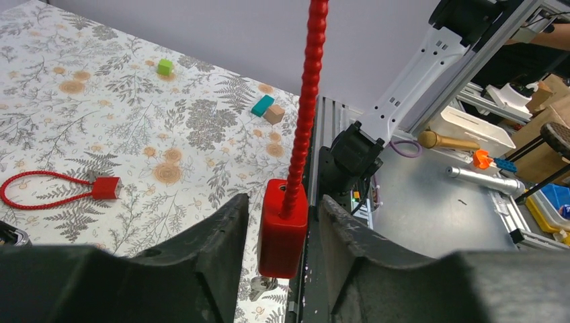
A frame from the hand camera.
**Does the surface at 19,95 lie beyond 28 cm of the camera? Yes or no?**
yes

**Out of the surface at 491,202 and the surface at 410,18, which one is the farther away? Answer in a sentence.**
Seen from the camera, of the surface at 491,202 and the surface at 410,18 the further one is the surface at 491,202.

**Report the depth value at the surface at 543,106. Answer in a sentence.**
The camera is separated from the surface at 543,106 by 281.5 cm.

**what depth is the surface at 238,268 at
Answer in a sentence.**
The z-distance from the camera to the surface at 238,268 is 8.3 cm.

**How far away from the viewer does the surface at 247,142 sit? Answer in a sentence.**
The z-distance from the camera to the surface at 247,142 is 60.0 cm.

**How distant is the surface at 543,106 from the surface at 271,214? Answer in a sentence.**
A straight line from the surface at 271,214 to the surface at 543,106 would be 375.2 cm long.

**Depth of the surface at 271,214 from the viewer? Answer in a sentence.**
The surface at 271,214 has a depth from the camera of 11.5 cm.

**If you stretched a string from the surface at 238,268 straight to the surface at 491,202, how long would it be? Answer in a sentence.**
Measured point to point, the surface at 238,268 and the surface at 491,202 are 86.8 cm apart.

